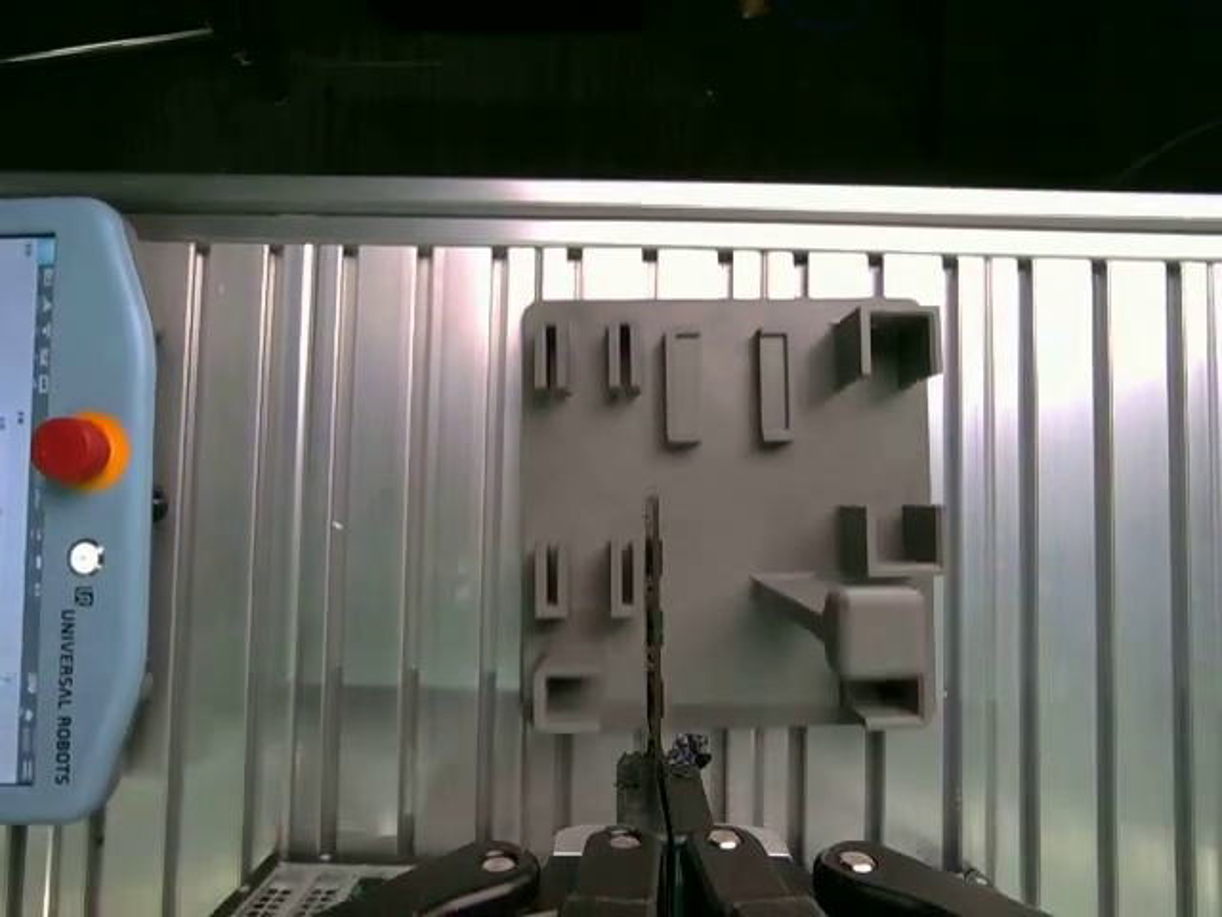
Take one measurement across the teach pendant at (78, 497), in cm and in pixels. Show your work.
True size ≈ 29.0 cm
Opposite edges: (78, 199), (78, 820)
Size in the image = 820 − 199 = 621 px
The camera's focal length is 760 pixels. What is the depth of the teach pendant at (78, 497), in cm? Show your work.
Depth = focal length × true size ÷ size in the image = 760 × 29.0 ÷ 621 = 35.5 cm
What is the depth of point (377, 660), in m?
0.386
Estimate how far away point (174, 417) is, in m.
0.390
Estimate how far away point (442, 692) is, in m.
0.385
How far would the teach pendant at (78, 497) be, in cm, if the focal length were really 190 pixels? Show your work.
Depth = focal length × true size ÷ size in the image = 190 × 29.0 ÷ 621 = 8.9 cm
